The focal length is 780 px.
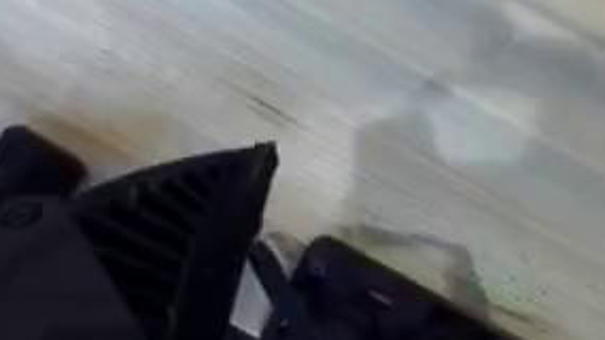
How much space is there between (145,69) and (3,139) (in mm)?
83

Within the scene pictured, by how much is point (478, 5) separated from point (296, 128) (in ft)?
0.38

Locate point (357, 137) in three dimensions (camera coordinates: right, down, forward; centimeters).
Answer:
(2.9, -1.7, 40.7)

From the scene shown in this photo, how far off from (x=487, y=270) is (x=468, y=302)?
2.0 cm

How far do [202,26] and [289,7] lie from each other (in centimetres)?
4.7

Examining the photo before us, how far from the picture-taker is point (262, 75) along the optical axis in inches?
16.21

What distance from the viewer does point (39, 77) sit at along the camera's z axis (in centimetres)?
43.8

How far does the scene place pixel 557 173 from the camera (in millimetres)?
387

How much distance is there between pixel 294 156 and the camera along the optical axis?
0.42 metres

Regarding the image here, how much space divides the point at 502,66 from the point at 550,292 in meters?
0.12

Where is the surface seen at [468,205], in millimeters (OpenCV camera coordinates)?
(86, 19, 401)

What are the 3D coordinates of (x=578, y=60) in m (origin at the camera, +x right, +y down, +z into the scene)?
(0.138, -0.055, 0.373)

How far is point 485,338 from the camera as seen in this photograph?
1.314 ft

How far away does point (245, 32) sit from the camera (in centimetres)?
40.9

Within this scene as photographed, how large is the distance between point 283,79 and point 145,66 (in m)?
0.07

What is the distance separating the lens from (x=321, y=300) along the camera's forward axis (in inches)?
16.38

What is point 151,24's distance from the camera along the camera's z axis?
41.9cm

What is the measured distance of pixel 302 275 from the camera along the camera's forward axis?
0.42 m
